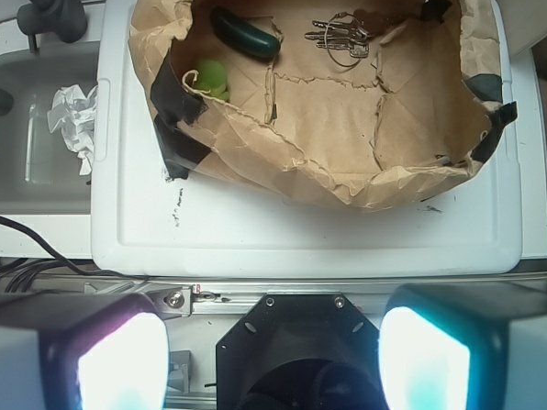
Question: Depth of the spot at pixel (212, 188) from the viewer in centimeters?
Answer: 28.0

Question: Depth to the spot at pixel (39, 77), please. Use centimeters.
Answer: 31.1

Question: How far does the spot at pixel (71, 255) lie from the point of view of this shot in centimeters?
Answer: 28.8

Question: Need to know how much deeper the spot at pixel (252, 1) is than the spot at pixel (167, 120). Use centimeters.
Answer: 9.5

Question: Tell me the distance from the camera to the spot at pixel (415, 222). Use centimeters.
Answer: 28.4

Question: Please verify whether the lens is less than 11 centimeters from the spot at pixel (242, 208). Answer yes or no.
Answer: no

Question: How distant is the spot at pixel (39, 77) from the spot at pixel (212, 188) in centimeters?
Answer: 24.5

